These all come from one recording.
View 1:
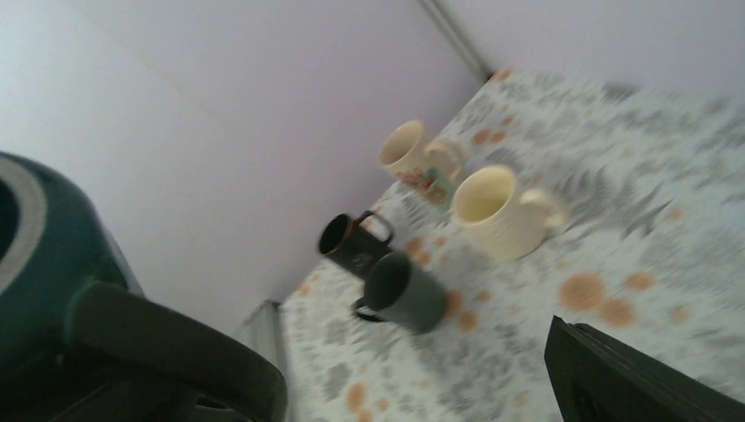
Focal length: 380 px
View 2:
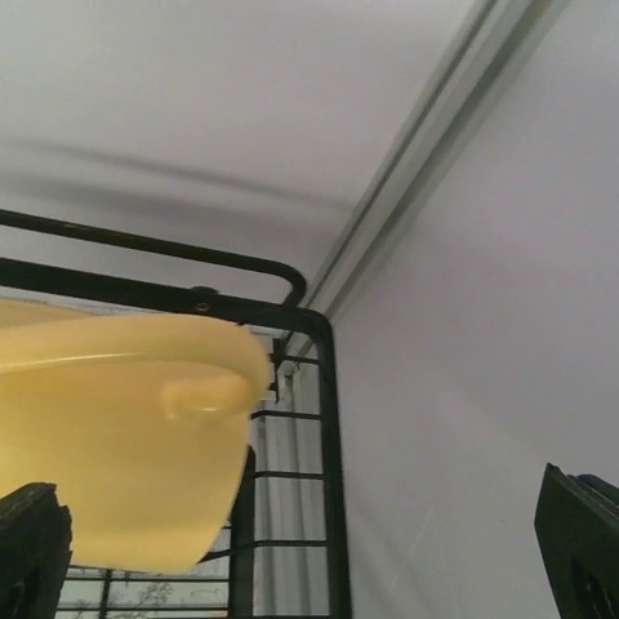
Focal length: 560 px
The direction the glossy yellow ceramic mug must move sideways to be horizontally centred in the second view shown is right.
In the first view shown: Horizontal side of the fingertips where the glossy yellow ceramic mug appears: right
